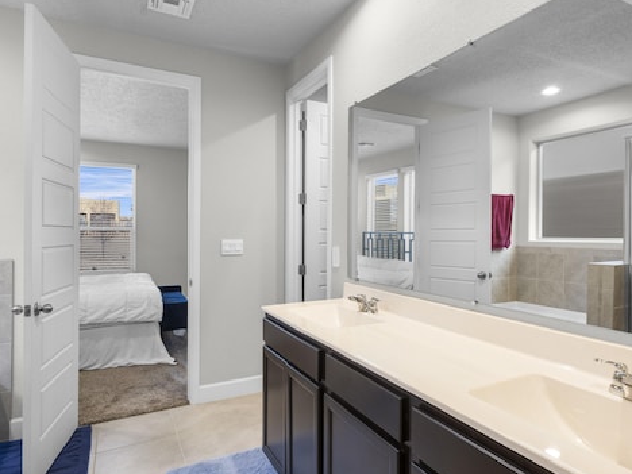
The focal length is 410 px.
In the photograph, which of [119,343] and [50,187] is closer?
[50,187]

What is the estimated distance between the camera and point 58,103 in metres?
2.34

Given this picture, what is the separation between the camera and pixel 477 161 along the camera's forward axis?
62.9 inches

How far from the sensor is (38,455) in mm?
2109

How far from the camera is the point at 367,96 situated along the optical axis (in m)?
2.26

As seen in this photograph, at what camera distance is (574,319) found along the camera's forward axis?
4.05 feet

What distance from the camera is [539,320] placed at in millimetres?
1344

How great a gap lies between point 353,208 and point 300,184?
0.98 metres

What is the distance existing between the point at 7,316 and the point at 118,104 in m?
2.77

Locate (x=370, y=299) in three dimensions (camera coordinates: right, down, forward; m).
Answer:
(0.31, 0.34, 2.25)

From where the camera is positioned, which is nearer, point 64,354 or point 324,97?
point 64,354

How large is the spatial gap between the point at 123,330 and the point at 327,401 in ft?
10.4

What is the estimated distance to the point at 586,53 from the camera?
47.2 inches

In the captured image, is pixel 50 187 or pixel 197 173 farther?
pixel 197 173

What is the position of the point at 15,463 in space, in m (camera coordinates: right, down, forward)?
(-1.62, 1.23, 2.36)

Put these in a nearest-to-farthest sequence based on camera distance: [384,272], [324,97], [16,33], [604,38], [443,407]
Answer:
[443,407]
[604,38]
[384,272]
[16,33]
[324,97]

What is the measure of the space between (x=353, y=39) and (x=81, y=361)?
3.61 meters

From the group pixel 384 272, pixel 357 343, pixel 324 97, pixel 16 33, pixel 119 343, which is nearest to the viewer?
pixel 357 343

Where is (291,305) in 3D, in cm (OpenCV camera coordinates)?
(-13, 38, 229)

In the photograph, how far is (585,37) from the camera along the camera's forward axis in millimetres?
1194

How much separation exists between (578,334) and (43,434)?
2.48m

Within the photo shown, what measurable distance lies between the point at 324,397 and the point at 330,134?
1666 millimetres

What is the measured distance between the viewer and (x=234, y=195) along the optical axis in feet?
10.6
